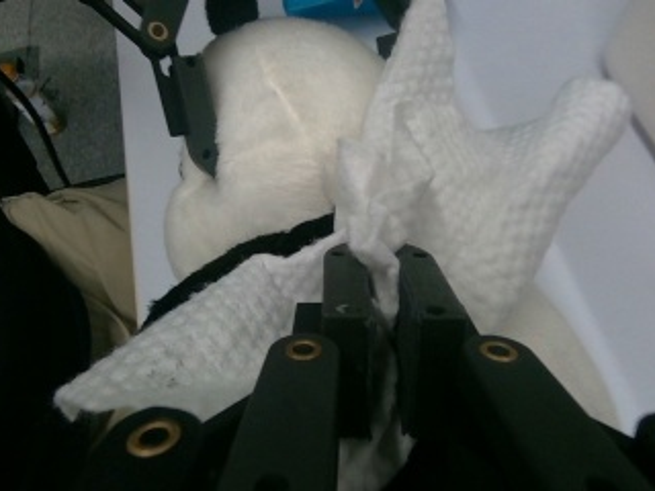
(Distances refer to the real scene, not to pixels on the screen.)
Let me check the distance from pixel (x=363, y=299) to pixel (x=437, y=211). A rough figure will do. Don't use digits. five centimetres
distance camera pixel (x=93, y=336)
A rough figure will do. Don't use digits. thirty-six centimetres
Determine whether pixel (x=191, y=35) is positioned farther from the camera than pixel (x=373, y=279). yes
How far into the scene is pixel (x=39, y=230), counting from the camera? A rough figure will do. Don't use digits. thirty-seven centimetres
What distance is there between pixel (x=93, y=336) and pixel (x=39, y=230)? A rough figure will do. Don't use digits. ten centimetres
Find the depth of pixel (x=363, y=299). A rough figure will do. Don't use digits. eight centimetres
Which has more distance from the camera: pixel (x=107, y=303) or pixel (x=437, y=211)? pixel (x=107, y=303)
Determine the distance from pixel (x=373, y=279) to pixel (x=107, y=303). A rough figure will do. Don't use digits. thirty-four centimetres
